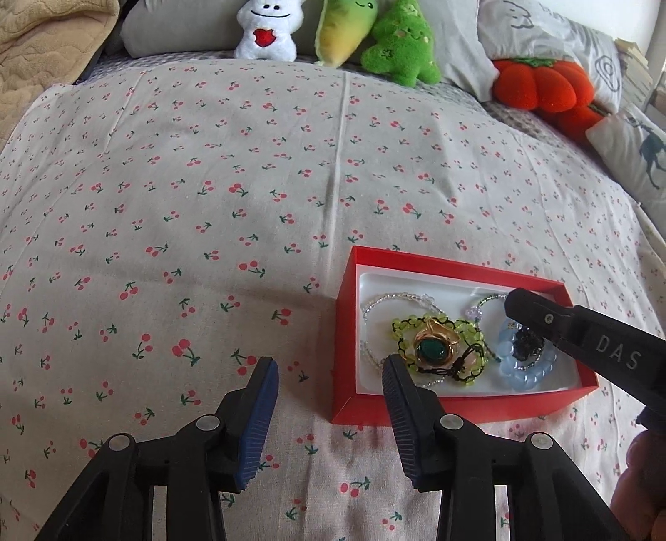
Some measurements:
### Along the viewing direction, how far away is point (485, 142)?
approximately 37.3 centimeters

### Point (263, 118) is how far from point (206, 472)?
approximately 36.0 centimeters

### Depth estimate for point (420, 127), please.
approximately 35.2 centimeters

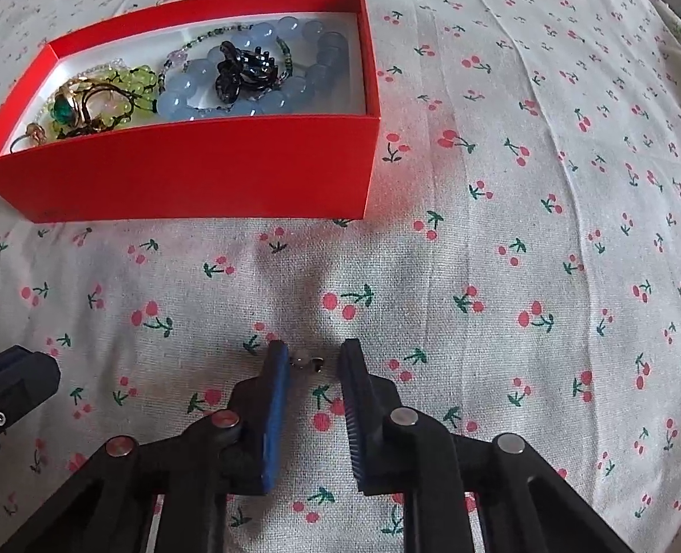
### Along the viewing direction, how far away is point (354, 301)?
approximately 13.0 centimeters

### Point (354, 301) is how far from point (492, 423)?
approximately 7.1 centimeters

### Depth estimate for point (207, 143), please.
approximately 9.7 centimeters

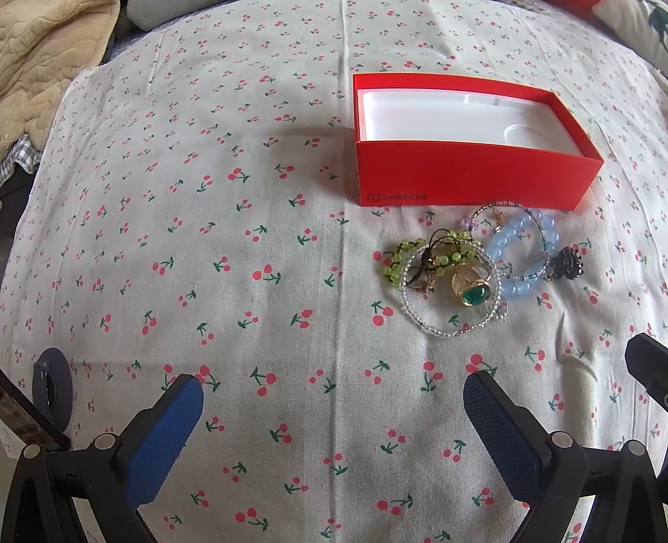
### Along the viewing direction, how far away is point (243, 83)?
approximately 28.8 centimeters

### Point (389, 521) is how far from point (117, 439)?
approximately 13.5 centimeters

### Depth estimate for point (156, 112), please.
approximately 30.3 centimeters

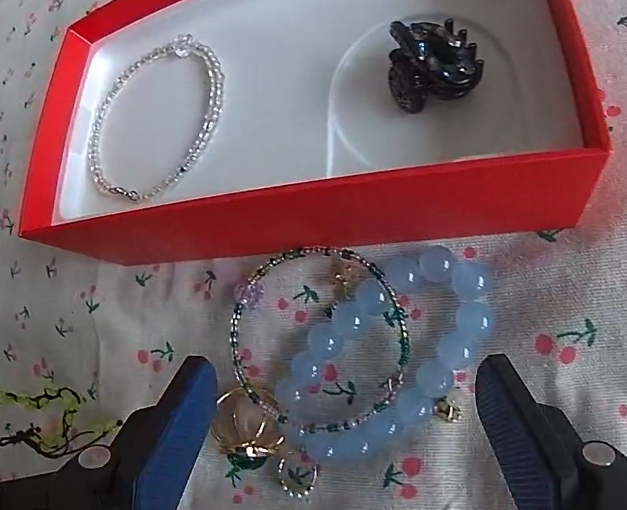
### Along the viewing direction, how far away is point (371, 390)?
approximately 14.5 centimeters

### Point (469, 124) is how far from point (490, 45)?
approximately 2.4 centimeters

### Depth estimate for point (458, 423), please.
approximately 13.1 centimeters

